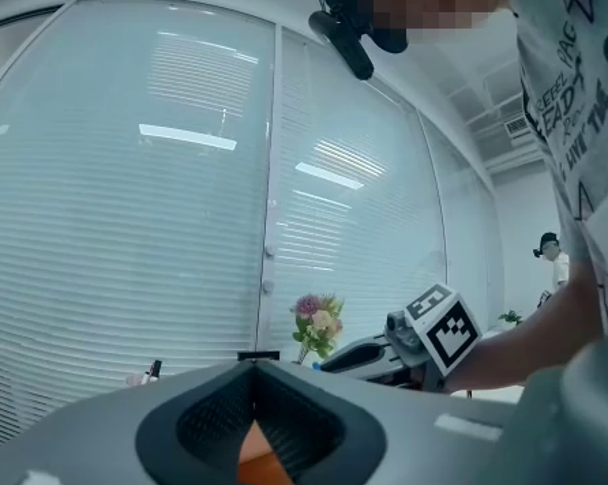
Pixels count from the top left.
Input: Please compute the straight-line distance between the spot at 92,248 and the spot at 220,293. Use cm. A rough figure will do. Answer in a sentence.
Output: The spot at 92,248 and the spot at 220,293 sit about 35 centimeters from each other.
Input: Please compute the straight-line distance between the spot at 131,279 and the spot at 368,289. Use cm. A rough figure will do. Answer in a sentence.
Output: The spot at 131,279 and the spot at 368,289 sit about 76 centimeters from each other.
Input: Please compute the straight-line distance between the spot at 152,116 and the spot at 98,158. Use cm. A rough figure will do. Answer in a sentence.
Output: The spot at 152,116 and the spot at 98,158 sit about 20 centimeters from each other.
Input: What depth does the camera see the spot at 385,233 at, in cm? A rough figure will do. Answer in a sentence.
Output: From the look of it, the spot at 385,233 is 87 centimeters from the camera.
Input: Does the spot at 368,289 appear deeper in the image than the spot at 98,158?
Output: yes
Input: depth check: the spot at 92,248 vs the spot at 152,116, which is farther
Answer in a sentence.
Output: Comparing the spot at 152,116 and the spot at 92,248, the more distant object is the spot at 152,116.
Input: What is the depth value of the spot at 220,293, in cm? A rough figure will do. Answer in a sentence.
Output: From where the picture was taken, the spot at 220,293 is about 48 centimeters away.
